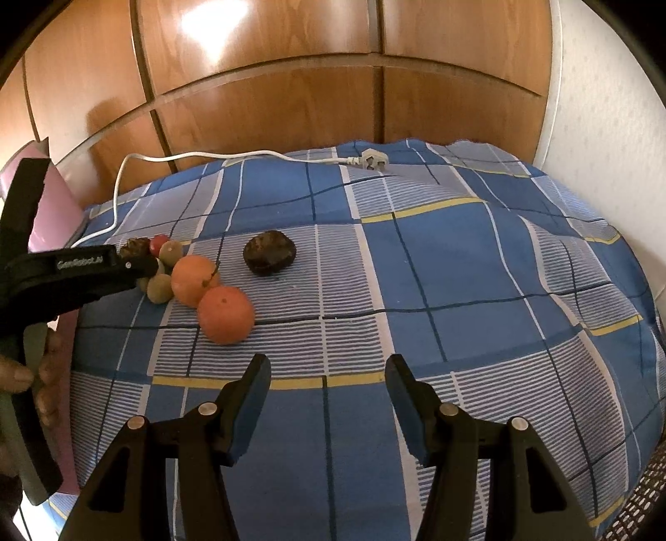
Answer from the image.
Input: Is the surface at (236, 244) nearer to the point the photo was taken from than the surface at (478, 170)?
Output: Yes
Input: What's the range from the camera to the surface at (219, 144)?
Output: 363 millimeters
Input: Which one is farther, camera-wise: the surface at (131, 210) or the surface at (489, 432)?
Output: The surface at (131, 210)
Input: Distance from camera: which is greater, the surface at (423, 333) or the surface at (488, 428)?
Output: The surface at (423, 333)
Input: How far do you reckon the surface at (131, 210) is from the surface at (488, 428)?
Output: 484 millimeters
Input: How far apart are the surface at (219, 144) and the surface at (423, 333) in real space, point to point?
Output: 429 millimeters
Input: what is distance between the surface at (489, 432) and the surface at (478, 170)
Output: 388 millimeters
